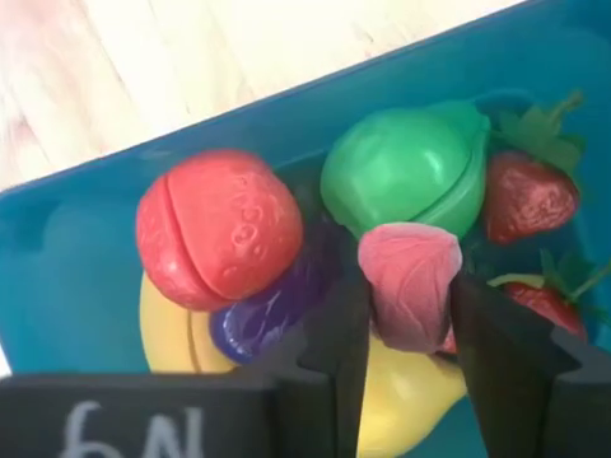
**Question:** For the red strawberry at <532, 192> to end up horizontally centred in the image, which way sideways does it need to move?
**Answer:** left

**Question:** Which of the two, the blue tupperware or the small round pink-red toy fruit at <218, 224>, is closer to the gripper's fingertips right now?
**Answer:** small round pink-red toy fruit

